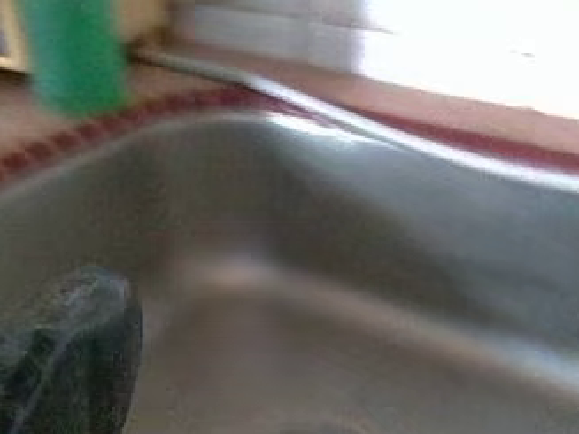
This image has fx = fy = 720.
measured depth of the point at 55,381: 2.8 in
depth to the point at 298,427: 17.7 in
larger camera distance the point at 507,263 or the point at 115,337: The point at 507,263
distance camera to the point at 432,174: 17.7 in
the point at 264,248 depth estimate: 21.4 in
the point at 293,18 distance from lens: 22.3 in
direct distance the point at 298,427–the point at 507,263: 6.7 in
